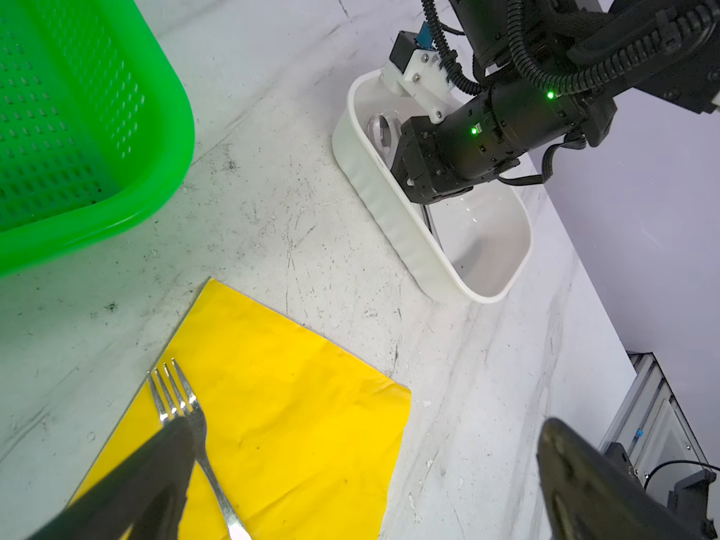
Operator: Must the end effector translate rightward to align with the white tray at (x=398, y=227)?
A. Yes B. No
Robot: A
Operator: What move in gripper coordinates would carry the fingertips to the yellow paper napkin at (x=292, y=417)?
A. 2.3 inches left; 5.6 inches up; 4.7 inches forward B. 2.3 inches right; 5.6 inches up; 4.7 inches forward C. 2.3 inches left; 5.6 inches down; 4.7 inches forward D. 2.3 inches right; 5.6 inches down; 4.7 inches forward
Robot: C
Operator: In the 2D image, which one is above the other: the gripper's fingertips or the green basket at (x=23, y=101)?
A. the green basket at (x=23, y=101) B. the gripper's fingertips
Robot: A
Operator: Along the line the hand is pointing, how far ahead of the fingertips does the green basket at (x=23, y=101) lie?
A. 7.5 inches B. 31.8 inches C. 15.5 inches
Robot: A
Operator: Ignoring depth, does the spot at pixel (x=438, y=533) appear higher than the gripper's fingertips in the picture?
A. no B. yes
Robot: A
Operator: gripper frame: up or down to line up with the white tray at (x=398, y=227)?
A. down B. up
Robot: A
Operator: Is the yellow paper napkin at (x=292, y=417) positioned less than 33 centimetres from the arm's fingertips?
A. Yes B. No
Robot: A
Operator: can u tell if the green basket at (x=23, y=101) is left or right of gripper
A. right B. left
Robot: B
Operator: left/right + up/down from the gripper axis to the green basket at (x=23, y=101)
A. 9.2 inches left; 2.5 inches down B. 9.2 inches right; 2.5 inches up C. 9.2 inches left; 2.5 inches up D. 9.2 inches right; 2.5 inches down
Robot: C
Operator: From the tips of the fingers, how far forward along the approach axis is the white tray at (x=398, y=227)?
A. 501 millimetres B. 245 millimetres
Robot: B
